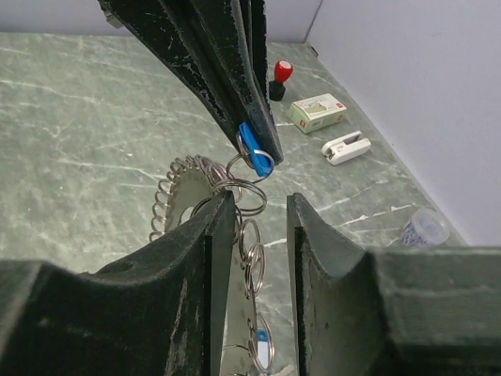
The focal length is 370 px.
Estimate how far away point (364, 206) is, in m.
0.625
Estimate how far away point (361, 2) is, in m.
0.808
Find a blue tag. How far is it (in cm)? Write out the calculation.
Pixel: (262, 165)
Edge pixels: (241, 123), (267, 175)
Size in pixels = sqrt((267 - 241)^2 + (175 - 123)^2) = 58 px
Actual size: about 2.2 cm
Distance from the camera = focal length * actual size / size in pixels = 370 * 2.2 / 58 = 14.0 cm
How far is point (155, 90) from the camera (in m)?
0.656
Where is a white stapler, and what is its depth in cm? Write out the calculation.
Pixel: (339, 150)
Edge pixels: (342, 137), (350, 158)
Size in pixels = sqrt((350 - 342)^2 + (158 - 137)^2) = 22 px
Actual size: about 4.2 cm
Distance from the camera = focal length * actual size / size in pixels = 370 * 4.2 / 22 = 70.6 cm
